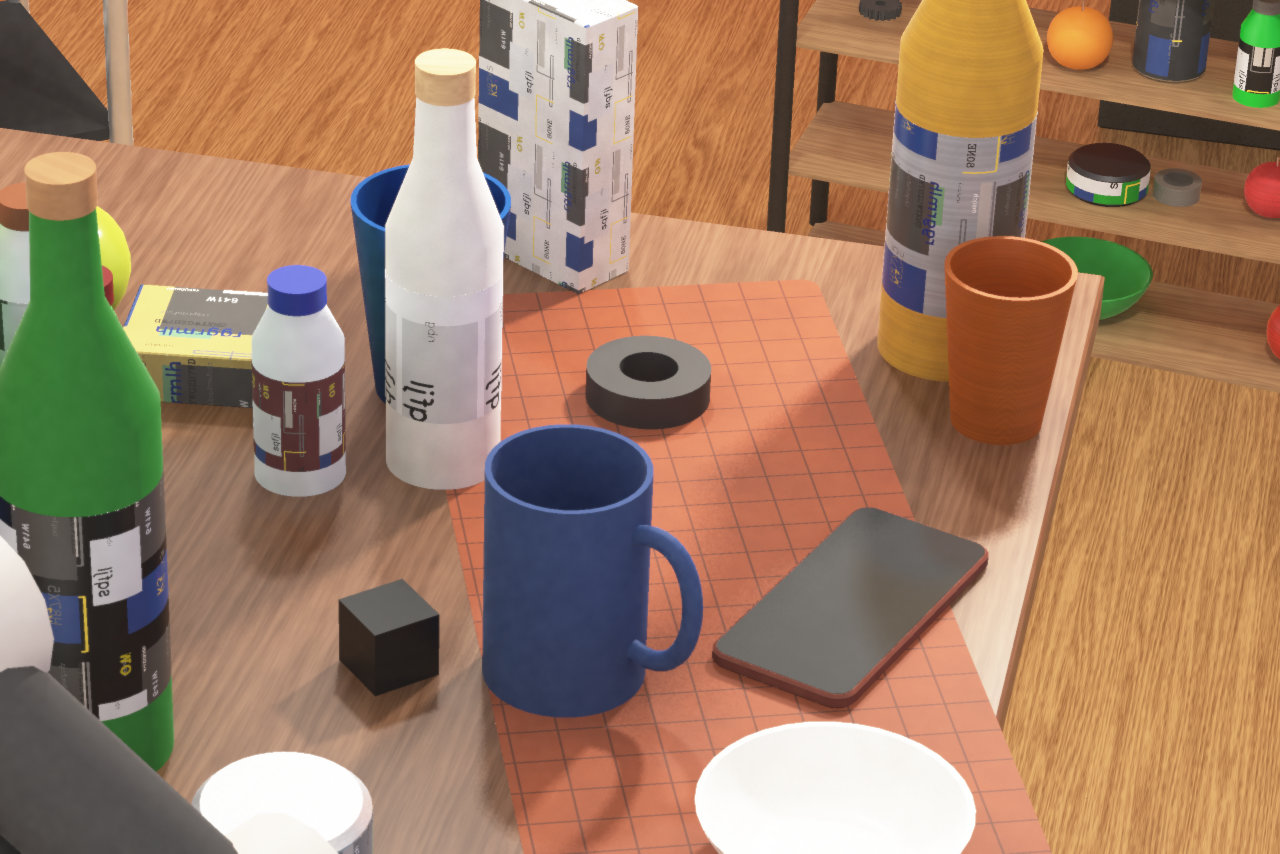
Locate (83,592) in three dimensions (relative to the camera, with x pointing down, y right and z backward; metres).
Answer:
(0.073, -0.245, -1.616)

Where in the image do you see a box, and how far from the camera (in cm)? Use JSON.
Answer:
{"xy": [197, 342], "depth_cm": 196.5}

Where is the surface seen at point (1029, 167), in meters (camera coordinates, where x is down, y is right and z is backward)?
(-0.140, 0.210, -1.973)

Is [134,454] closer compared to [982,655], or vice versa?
[134,454]

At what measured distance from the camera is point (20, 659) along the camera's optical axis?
123.6cm

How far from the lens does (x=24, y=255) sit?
74.70 inches

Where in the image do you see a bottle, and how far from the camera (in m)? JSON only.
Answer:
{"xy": [298, 387], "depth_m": 1.860}

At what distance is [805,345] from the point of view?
6.707ft

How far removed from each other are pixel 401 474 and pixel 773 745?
1.047 feet

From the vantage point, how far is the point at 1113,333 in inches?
151.31

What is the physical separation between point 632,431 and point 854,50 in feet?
5.99

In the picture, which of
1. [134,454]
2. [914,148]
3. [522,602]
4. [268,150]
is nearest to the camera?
[134,454]

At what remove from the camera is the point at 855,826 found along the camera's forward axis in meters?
1.67

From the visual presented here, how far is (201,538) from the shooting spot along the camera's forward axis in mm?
1857

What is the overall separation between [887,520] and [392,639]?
0.29 m

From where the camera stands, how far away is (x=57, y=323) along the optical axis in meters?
1.57

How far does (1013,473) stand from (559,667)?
331 mm

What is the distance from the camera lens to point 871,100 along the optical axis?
4.31m

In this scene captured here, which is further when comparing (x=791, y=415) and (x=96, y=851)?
(x=791, y=415)
